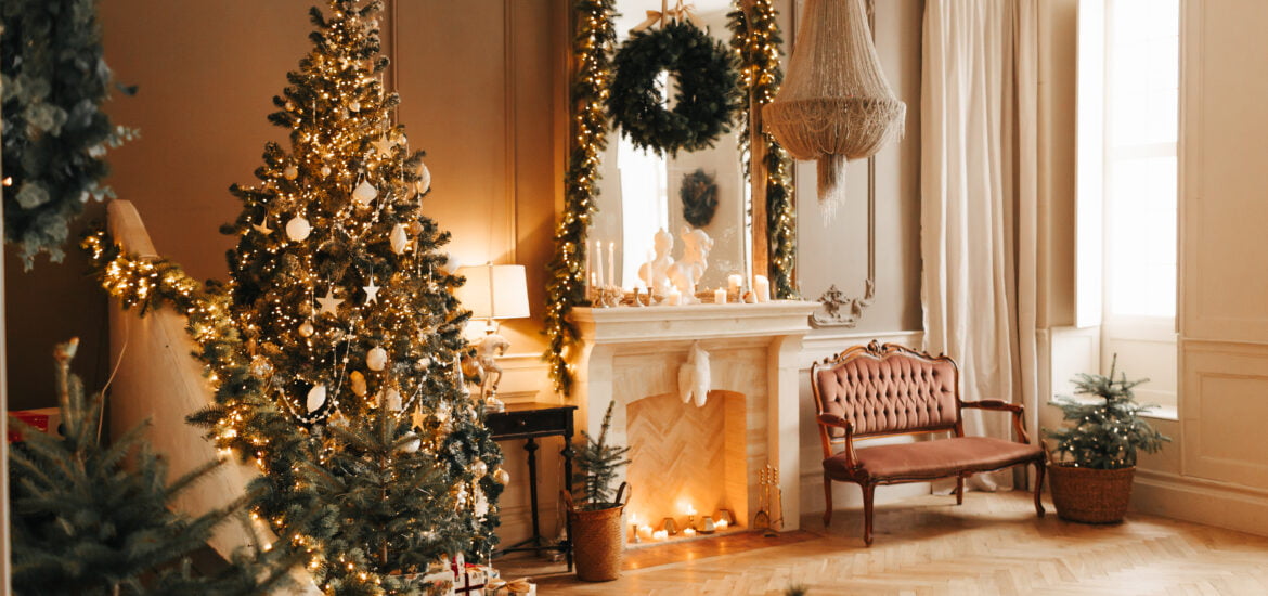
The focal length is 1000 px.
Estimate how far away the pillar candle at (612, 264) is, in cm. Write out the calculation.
Edge pixels: (611, 241), (611, 287)
Physical span ≈ 26.5 cm
Apparent span = 287 - 241 = 46 px
Depth = focal length · physical span / apparent span = 1000 · 26.5 / 46 = 576.1 cm
